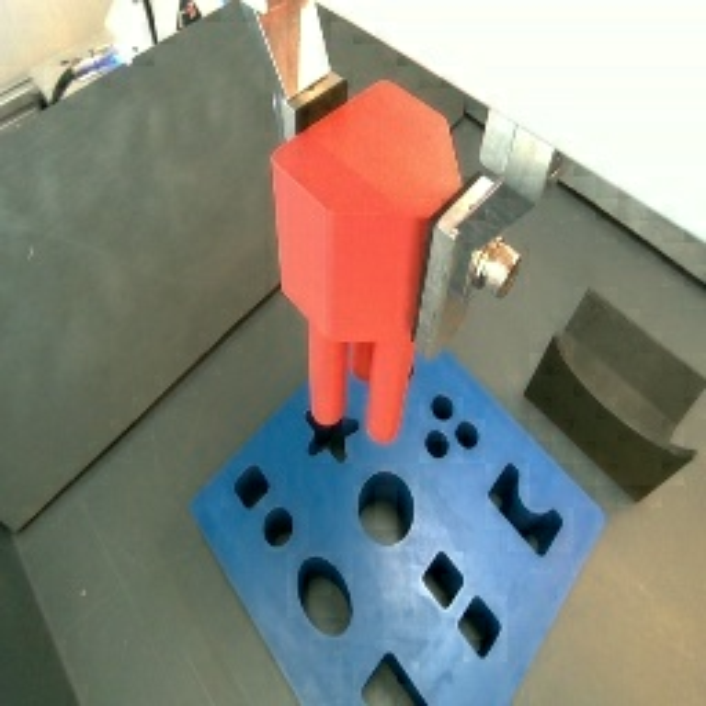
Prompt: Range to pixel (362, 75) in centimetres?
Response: It's roughly 57.5 cm from the lens.

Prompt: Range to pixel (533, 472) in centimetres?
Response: It's roughly 33.5 cm from the lens.

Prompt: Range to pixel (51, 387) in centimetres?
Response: It's roughly 36.7 cm from the lens.

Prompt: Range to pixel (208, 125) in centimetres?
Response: It's roughly 41.5 cm from the lens.

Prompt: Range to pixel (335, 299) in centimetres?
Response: It's roughly 12.9 cm from the lens.

